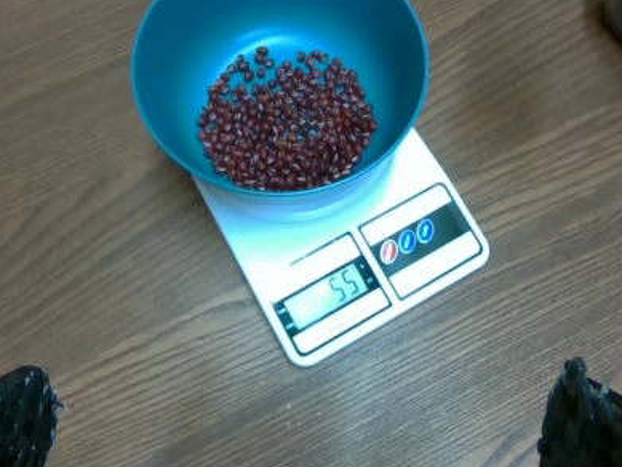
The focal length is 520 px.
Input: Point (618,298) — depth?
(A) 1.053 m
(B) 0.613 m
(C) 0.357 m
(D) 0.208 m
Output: (C)
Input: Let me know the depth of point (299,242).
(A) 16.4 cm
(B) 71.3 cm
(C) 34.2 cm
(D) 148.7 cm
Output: (C)
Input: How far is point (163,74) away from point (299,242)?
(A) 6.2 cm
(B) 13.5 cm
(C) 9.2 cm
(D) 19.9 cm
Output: (B)
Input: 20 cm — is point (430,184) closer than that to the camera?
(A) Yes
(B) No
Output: (B)
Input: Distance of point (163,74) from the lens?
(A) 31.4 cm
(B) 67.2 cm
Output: (A)
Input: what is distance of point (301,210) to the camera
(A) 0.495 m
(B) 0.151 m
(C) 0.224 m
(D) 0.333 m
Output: (D)
